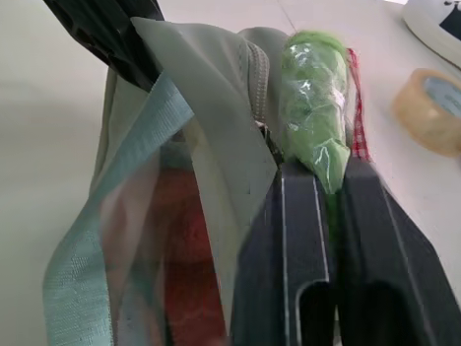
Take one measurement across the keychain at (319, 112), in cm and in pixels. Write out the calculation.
True size ≈ 1.6 cm
Edge pixels: (279, 114), (346, 111)
Size in pixels = √((346 − 279)² + (114 − 111)²) = 67 px
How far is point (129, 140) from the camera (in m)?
0.141
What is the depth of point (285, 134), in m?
0.091
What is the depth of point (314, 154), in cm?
7.9
